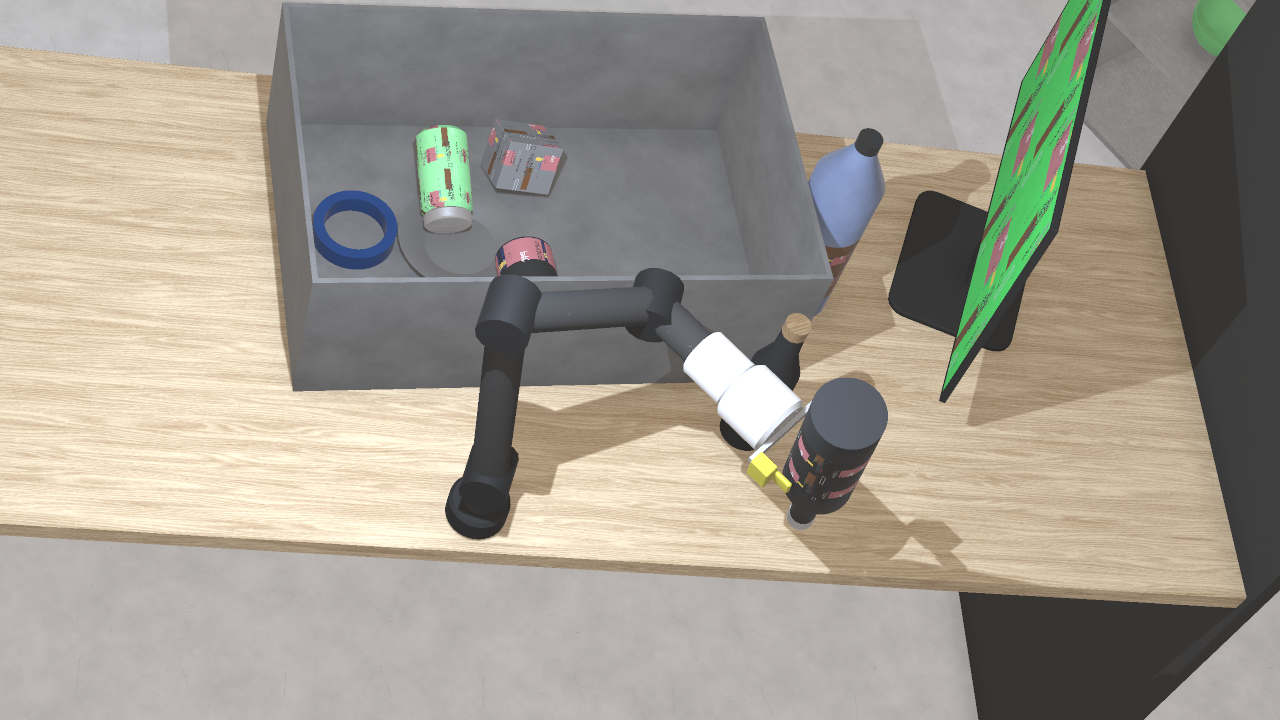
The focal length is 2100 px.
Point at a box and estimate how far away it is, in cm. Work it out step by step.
Location: (521, 157)
Edge pixels: (485, 152), (558, 162)
Size in the image = sqrt((558 - 485)^2 + (162 - 152)^2) = 74 px
Actual size ≈ 9.2 cm
Distance = focal length * actual size / size in the image = 2100 * 9.2 / 74 = 261.1 cm
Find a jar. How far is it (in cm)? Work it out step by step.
Location: (444, 179)
Edge pixels: (439, 125), (448, 232)
Size in the image = sqrt((448 - 439)^2 + (232 - 125)^2) = 107 px
Actual size ≈ 13.2 cm
Distance = focal length * actual size / size in the image = 2100 * 13.2 / 107 = 259.1 cm
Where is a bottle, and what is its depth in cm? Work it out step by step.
Location: (833, 448)
Edge pixels: (796, 438), (862, 471)
Size in the image = sqrt((862 - 796)^2 + (471 - 438)^2) = 74 px
Actual size ≈ 7.3 cm
Distance = focal length * actual size / size in the image = 2100 * 7.3 / 74 = 207.2 cm
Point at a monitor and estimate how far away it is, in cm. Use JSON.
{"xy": [1003, 244], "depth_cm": 250.7}
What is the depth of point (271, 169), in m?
2.596
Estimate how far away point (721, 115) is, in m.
2.779
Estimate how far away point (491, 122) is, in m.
2.709
